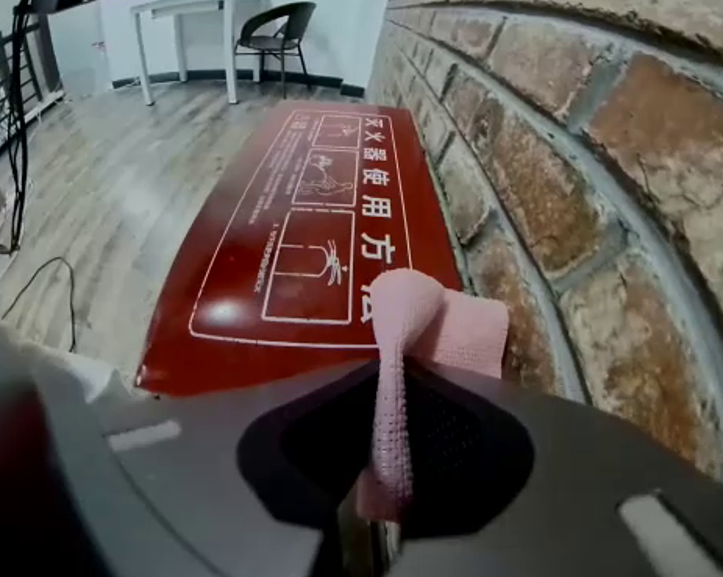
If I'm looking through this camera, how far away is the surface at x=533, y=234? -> 103 millimetres
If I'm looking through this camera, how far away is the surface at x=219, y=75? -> 1409 millimetres
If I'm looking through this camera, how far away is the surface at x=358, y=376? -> 100 millimetres
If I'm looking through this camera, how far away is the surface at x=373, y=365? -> 109 millimetres
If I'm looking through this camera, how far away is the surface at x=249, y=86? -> 1421 millimetres
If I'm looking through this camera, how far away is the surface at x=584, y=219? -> 72 millimetres
